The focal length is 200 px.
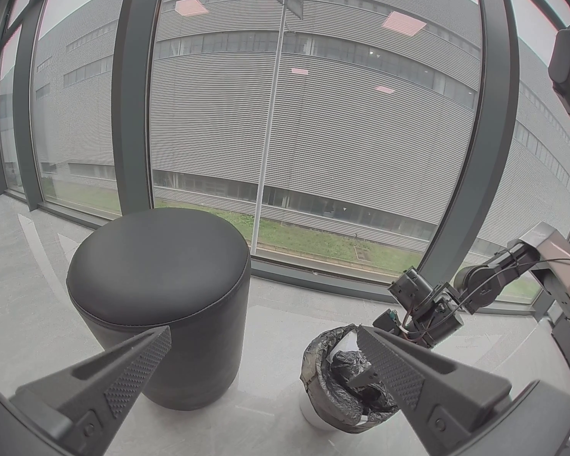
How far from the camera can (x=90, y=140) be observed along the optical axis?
0.726m

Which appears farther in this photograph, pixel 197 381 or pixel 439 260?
pixel 439 260

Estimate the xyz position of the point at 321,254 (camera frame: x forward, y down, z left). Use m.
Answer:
(0.932, 0.124, -0.173)

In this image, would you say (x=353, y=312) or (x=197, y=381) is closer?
(x=197, y=381)

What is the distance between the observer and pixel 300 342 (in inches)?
25.61

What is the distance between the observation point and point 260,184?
81.5 centimetres

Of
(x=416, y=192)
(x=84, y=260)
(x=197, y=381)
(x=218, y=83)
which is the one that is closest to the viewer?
(x=84, y=260)

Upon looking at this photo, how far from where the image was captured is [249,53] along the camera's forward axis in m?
0.590

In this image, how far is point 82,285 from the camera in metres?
0.174

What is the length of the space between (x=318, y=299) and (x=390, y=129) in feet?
2.472

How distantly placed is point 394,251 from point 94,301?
1040 millimetres

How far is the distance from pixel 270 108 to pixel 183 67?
418 millimetres

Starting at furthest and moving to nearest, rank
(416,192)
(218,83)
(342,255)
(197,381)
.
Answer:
(342,255)
(416,192)
(218,83)
(197,381)

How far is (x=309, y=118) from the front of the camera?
68.8 cm

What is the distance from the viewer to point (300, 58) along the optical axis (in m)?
0.588

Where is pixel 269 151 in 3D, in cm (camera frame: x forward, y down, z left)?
(75.4, -30.2, 5.7)

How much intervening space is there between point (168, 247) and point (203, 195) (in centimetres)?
63.4

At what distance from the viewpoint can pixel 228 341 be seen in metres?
0.292

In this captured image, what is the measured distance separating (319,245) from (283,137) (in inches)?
19.40

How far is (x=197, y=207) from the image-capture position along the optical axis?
0.888 m

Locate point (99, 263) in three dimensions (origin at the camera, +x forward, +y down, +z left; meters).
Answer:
(0.211, 0.051, 0.265)

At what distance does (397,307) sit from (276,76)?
3.772ft

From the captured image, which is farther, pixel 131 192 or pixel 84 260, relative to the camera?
pixel 131 192
